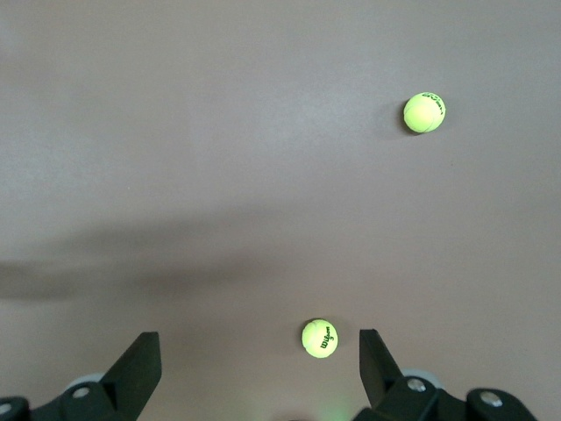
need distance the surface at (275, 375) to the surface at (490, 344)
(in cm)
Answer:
45.0
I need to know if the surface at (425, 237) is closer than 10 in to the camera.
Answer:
no
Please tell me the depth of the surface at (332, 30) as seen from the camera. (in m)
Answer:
0.586
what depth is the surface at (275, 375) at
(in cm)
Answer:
70.0
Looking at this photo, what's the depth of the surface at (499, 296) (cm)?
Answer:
67.8
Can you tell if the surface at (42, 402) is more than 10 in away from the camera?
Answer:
yes
